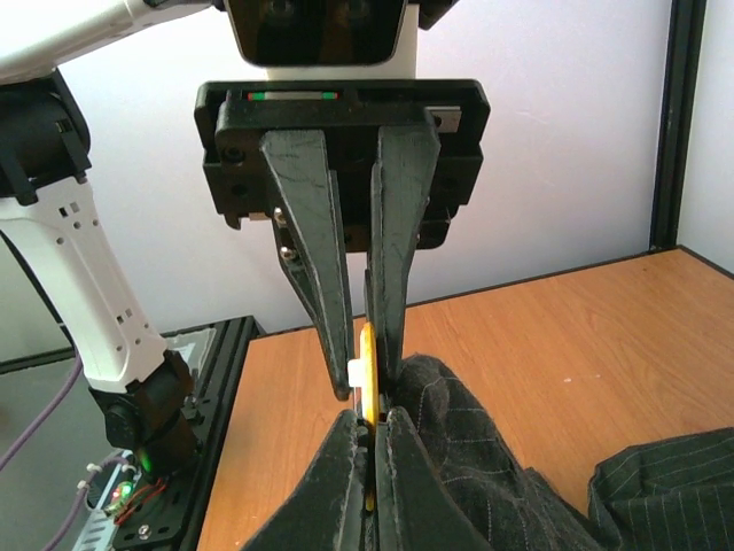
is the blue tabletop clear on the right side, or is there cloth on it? The tabletop is brown wood-look, not blue, and there's dark striped cloth on its right side.
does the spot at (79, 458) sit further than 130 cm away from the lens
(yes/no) No
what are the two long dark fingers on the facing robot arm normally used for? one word gripping
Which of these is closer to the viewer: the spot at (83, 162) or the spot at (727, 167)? Of the spot at (83, 162) and the spot at (727, 167), the camera is closer to the spot at (83, 162).
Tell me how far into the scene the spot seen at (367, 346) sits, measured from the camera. Looking through the camera, the spot seen at (367, 346) is about 10.9 cm away.
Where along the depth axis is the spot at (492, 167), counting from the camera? Along the camera's viewing axis, the spot at (492, 167) is 71.2 cm out.
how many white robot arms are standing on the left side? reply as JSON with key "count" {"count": 1}
